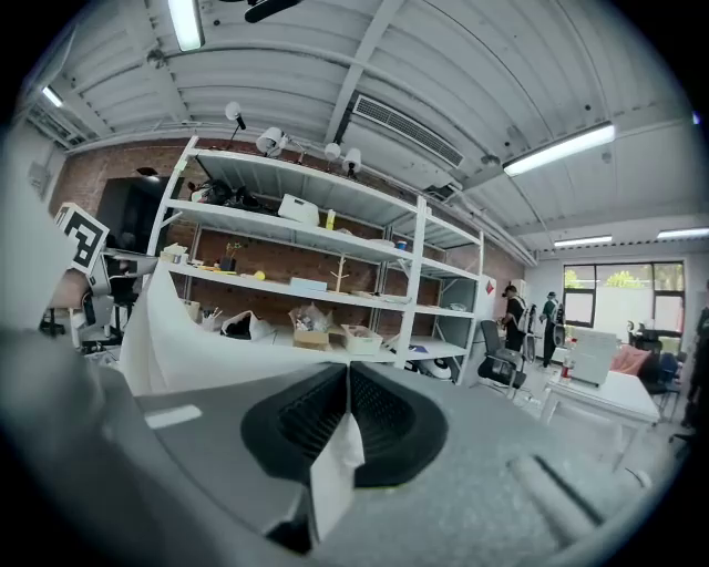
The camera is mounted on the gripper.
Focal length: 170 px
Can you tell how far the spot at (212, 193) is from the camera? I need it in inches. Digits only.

35.0

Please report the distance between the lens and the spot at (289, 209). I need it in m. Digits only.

1.016

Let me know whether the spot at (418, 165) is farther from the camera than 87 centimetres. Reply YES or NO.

YES

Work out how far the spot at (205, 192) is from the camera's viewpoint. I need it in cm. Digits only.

86.5

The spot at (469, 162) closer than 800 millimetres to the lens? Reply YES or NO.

NO

